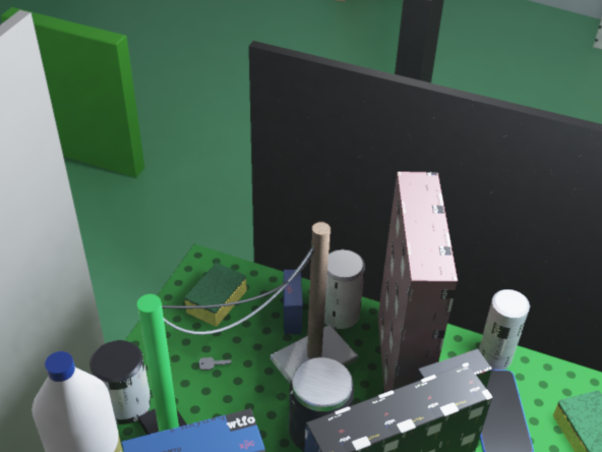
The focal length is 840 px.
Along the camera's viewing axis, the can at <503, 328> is 4.1 feet out.
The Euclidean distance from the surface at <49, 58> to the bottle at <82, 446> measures 6.7 feet.
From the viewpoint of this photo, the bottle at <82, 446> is 3.1 feet away.
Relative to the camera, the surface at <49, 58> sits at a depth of 9.1 feet.
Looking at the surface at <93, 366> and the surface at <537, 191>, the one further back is the surface at <537, 191>.
